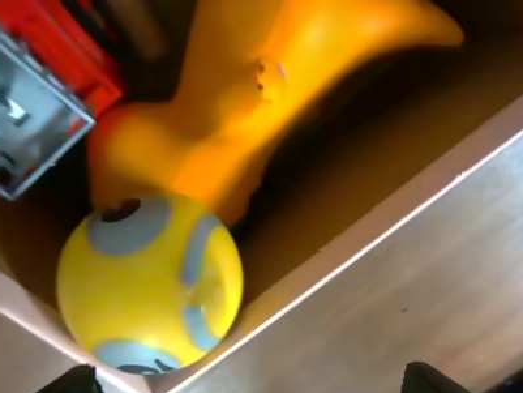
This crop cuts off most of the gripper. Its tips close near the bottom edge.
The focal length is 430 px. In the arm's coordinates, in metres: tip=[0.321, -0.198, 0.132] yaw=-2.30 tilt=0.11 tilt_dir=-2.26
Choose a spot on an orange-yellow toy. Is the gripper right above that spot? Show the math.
Orange-yellow toy: at (253, 105)
Where the gripper would land: (237, 290)
Gap right in the image ≈ 0.009 m
Gap up in the image ≈ 0.051 m
Image right, in the arm's axes = (cos(yaw), sin(yaw)) = (cos(-2.30), sin(-2.30)) = (-0.666, -0.746)
Image up, in the arm's axes = (-sin(yaw), cos(yaw)) = (0.746, -0.666)
Move = gap right × image right + gap up × image up = 0.009 × (-0.666, -0.746) + 0.051 × (0.746, -0.666) = (0.032, -0.041) m
Target = tip + move = (0.321, -0.198) + (0.032, -0.041) = (0.353, -0.239) m
Distance to move = √(0.032² + (-0.041)²) = 0.052 m
Lined up (within 0.02 m)? 0.052 ≥ 0.02, so no
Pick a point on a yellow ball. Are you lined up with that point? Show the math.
Yellow ball: at (149, 281)
Where the gripper would land: (237, 290)
Gap right in the image ≈ -0.024 m
Gap up in the image ≈ 0.009 m
Image right, in the arm's axes = (cos(yaw), sin(yaw)) = (cos(-2.30), sin(-2.30)) = (-0.666, -0.746)
Image up, in the arm's axes = (-sin(yaw), cos(yaw)) = (0.746, -0.666)
Move = gap right × image right + gap up × image up = -0.024 × (-0.666, -0.746) + 0.009 × (0.746, -0.666) = (0.023, 0.012) m
Target = tip + move = (0.321, -0.198) + (0.023, 0.012) = (0.344, -0.186) m
Distance to move = √(0.023² + 0.012²) = 0.026 m
Lined up (within 0.02 m)? 0.026 ≥ 0.02, so no
